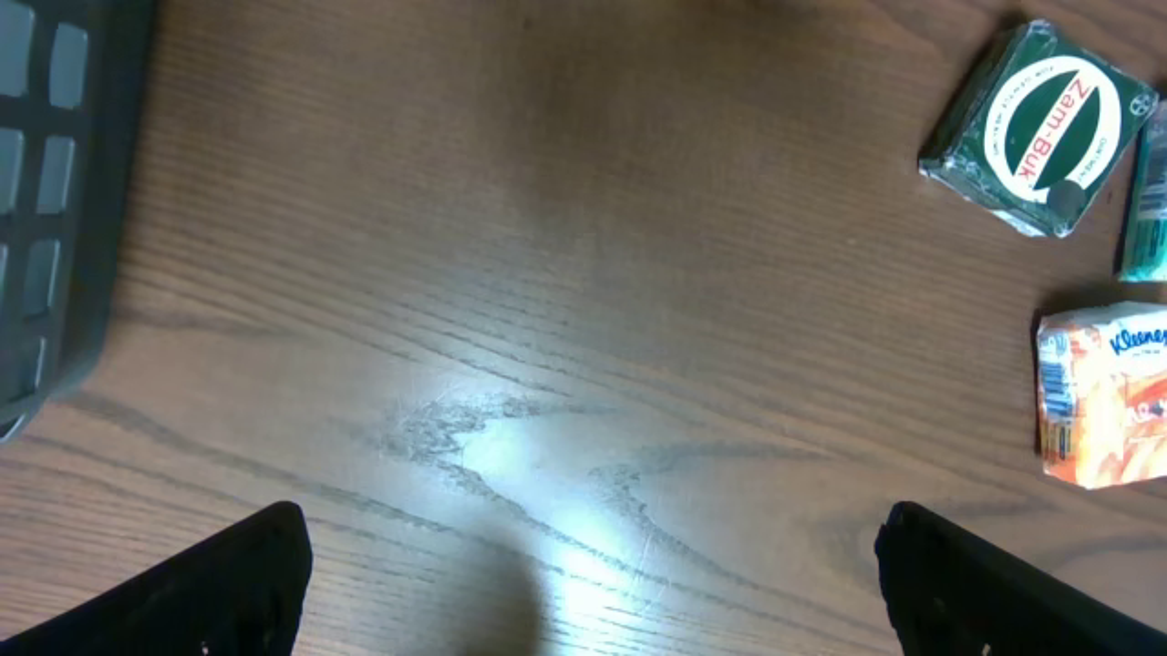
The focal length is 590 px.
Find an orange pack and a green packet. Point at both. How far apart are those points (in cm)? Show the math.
Orange pack: pixel (1104, 394), depth ≈ 24.2 cm
Green packet: pixel (1040, 126), depth ≈ 23.0 cm
Difference in the image plane ≈ 11.2 cm
Depth difference = 24.2 - 23.0 = 1.2 cm
Straight-line distance = √(difference in the image plane² + depth difference²) = √(11.2² + 1.2²) = 11.3 cm
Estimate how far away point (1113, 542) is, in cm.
28.7
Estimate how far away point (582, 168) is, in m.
0.252
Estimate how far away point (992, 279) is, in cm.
26.4
